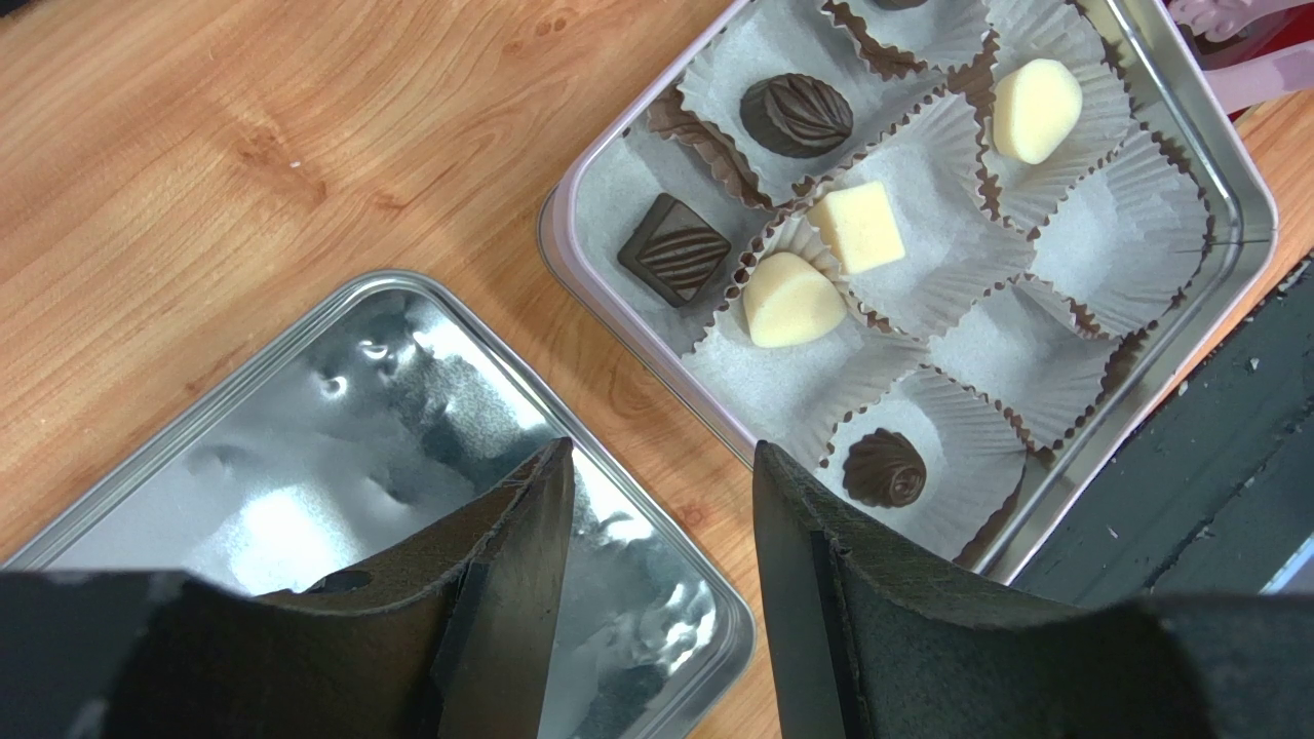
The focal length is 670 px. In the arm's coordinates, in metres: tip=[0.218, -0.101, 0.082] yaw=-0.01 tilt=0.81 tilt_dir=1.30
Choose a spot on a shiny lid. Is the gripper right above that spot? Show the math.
Shiny lid: at (355, 416)
Where the gripper would land: (604, 410)
Offset right in the picture ~ -0.076 m
Offset up in the picture ~ 0.001 m
Picture right, in the arm's axes = (cos(yaw), sin(yaw)) = (cos(-0.01), sin(-0.01)) = (1.000, -0.010)
Picture up, in the arm's axes = (-sin(yaw), cos(yaw)) = (0.010, 1.000)
Move = offset right * picture right + offset up * picture up = -0.076 * (1.000, -0.010) + 0.001 * (0.010, 1.000) = (-0.076, 0.002) m
New position = tip + move = (0.218, -0.101) + (-0.076, 0.002) = (0.142, -0.099) m
Length of the move = sqrt((-0.076)**2 + 0.002**2) = 0.076 m
Lined up (within 0.02 m)? 0.076 >= 0.02, so no
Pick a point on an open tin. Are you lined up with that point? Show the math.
Open tin: at (1236, 172)
Where the gripper would land: (604, 410)
Offset right in the picture ~ 0.207 m
Offset up in the picture ~ 0.082 m
Picture right, in the arm's axes = (cos(yaw), sin(yaw)) = (cos(-0.01), sin(-0.01)) = (1.000, -0.010)
Picture up, in the arm's axes = (-sin(yaw), cos(yaw)) = (0.010, 1.000)
Move = offset right * picture right + offset up * picture up = 0.207 * (1.000, -0.010) + 0.082 * (0.010, 1.000) = (0.208, 0.080) m
New position = tip + move = (0.218, -0.101) + (0.208, 0.080) = (0.426, -0.021) m
Length of the move = sqrt(0.208**2 + 0.080**2) = 0.223 m
Lined up (within 0.02 m)? 0.223 >= 0.02, so no
